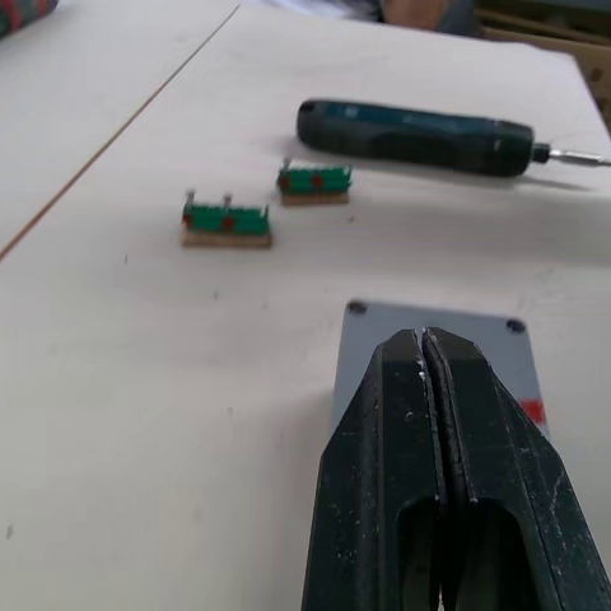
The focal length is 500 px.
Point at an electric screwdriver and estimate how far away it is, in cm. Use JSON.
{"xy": [491, 147], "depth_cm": 35.9}
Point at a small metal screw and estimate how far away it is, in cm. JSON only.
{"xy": [514, 325], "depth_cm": 19.8}
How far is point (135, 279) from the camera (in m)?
0.258
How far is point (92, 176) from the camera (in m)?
0.314
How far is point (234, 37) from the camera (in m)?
0.510
